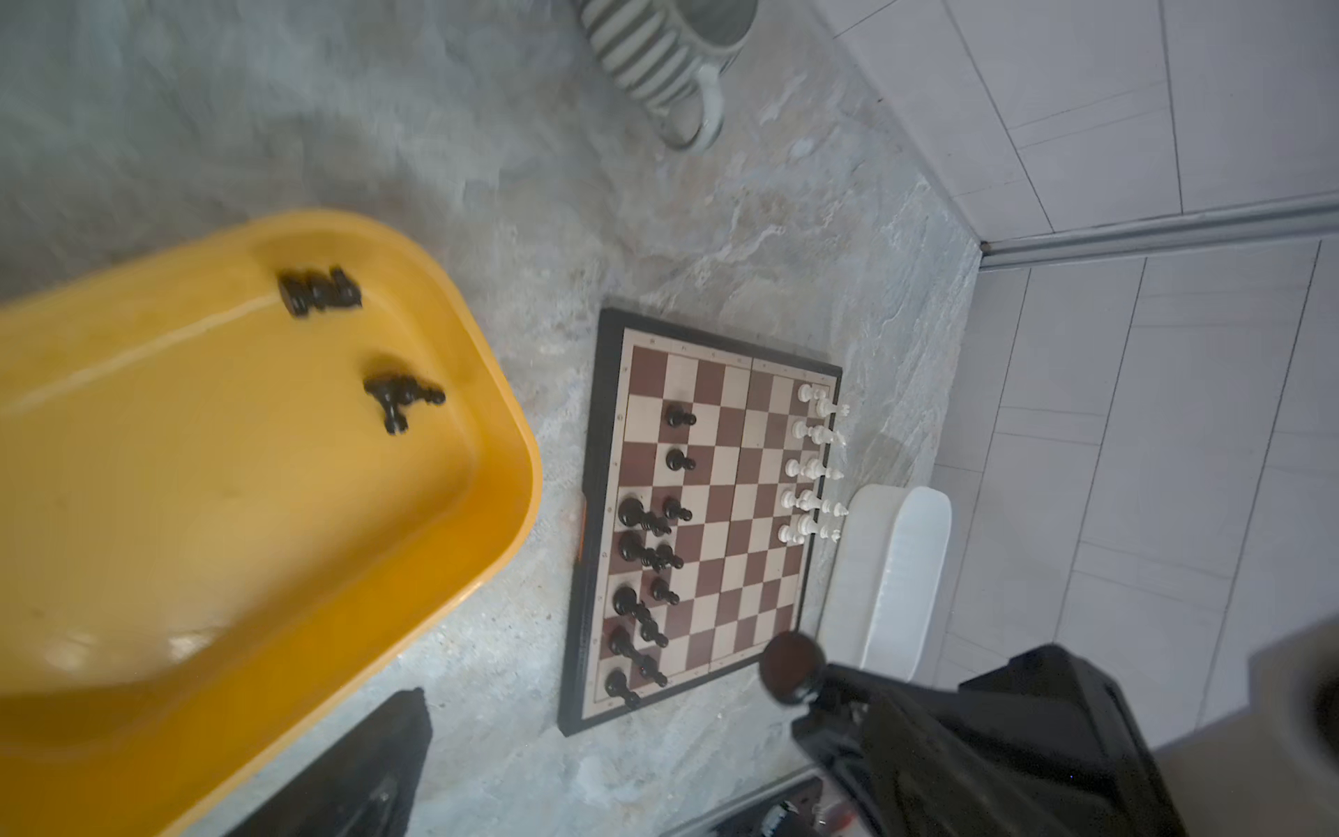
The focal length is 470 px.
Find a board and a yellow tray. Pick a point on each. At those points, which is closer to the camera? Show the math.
Board: at (662, 364), depth ~ 34.5 cm
Yellow tray: at (239, 542), depth ~ 22.2 cm
Depths: 22.2 < 34.5
Closer to the camera: yellow tray
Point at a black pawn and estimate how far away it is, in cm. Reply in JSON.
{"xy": [676, 460], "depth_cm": 35.9}
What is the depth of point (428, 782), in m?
0.301
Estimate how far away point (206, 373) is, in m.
0.206
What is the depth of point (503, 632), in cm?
31.7
